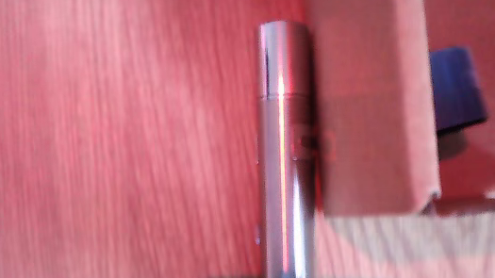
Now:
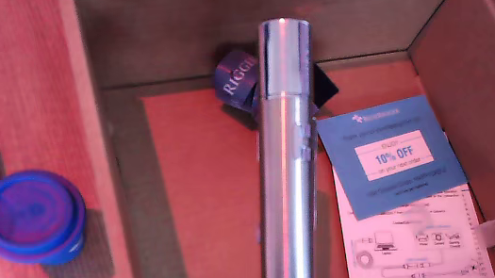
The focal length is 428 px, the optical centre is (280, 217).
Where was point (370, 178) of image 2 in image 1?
out of view
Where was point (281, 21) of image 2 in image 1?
moved
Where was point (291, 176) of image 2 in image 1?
moved
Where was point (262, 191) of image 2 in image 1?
moved
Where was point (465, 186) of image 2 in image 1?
out of view
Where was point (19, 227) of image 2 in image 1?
out of view
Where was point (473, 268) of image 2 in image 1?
out of view
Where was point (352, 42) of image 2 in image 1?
out of view
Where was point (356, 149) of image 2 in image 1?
out of view
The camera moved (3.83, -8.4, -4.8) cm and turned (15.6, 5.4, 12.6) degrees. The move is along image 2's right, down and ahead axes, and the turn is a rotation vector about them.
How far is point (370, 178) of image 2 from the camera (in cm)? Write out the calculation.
Match in image 1: out of view, so can't triangulate
Depth ≈ 25.2 cm
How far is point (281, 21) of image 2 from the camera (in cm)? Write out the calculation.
Match in image 1: it moved, so can't triangulate
Depth ≈ 12.5 cm
